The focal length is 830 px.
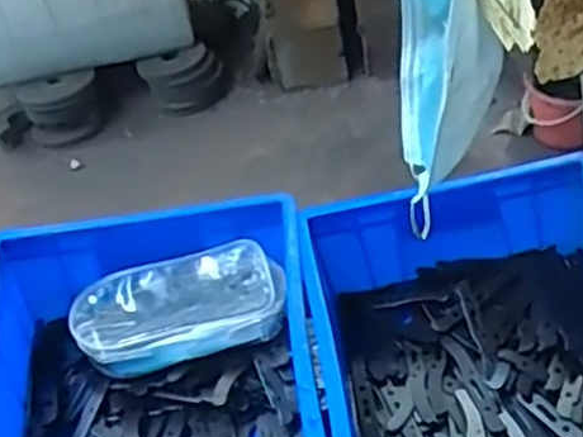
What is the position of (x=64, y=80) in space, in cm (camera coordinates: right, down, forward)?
(-57.7, -35.2, 220.8)

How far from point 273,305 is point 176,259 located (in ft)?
0.392

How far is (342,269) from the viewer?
869 millimetres

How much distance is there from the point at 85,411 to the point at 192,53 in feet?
5.414

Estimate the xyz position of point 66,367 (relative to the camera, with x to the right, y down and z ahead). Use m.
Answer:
(-0.213, 0.144, 0.814)

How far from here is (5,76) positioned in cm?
221.9

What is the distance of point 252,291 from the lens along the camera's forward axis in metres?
0.802

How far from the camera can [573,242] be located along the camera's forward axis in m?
0.841

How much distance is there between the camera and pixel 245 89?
235.8 cm

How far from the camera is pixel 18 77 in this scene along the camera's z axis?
221.8 centimetres

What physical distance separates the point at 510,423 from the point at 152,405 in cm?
33.4

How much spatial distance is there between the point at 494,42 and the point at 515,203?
320mm

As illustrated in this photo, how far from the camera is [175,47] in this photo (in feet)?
7.530

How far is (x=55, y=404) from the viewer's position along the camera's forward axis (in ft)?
2.625

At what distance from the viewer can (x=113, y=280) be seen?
0.842 m

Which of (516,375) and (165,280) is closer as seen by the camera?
(516,375)

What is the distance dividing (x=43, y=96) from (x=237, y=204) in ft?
5.029

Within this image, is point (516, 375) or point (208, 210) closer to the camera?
point (516, 375)

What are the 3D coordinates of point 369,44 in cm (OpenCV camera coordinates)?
(20.9, -45.9, 220.0)

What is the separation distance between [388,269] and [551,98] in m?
1.130
